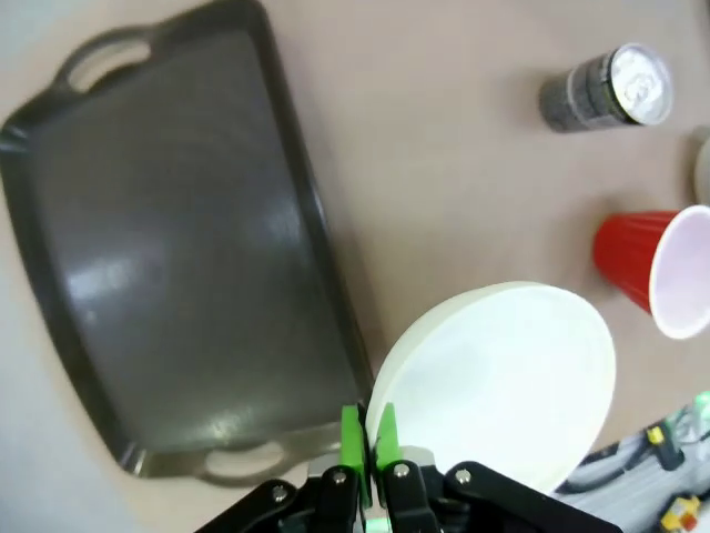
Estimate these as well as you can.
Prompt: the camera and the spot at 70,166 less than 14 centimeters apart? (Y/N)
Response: N.

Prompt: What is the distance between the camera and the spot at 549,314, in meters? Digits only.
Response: 0.127

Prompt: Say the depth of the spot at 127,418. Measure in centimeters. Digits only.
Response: 34.9

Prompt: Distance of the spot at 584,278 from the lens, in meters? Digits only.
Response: 0.323

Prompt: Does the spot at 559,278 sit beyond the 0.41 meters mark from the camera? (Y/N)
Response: N.

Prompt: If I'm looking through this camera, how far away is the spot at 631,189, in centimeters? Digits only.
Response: 30.3

